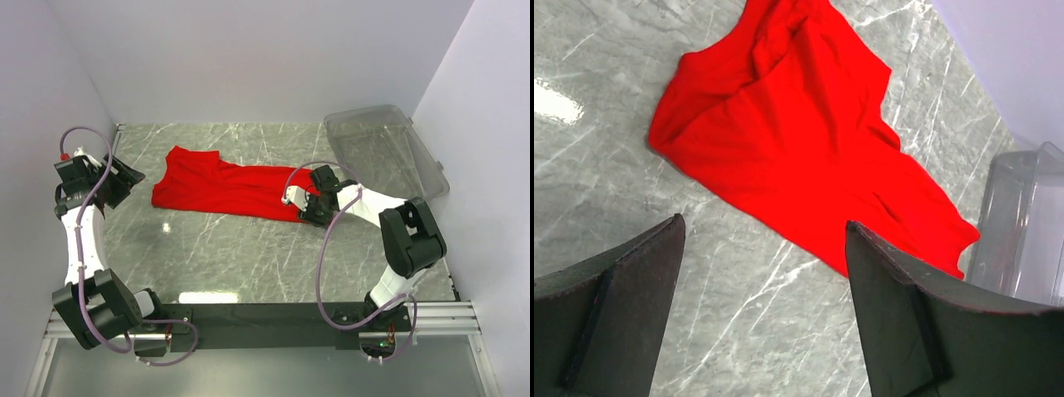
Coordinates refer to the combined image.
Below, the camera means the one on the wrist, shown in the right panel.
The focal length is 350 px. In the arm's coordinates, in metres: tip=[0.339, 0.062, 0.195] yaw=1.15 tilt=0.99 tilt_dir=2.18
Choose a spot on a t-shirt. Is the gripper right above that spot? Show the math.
T-shirt: pixel (797, 139)
Spot straight below the gripper: (638, 190)
Offset right in the image ≈ 0.161 m
Offset up in the image ≈ 0.048 m
Image right, in the arm's axes = (cos(yaw), sin(yaw)) = (cos(1.15), sin(1.15)) = (0.408, 0.913)
Image up, in the arm's axes = (-sin(yaw), cos(yaw)) = (-0.913, 0.408)
Move = offset right × image right + offset up × image up = 0.161 × (0.408, 0.913) + 0.048 × (-0.913, 0.408) = (0.022, 0.167) m
New position = tip + move = (0.339, 0.062) + (0.022, 0.167) = (0.361, 0.229) m
Distance to move = √(0.022² + 0.167²) = 0.168 m
Lined up (within 0.02 m)? 0.168 ≥ 0.02, so no
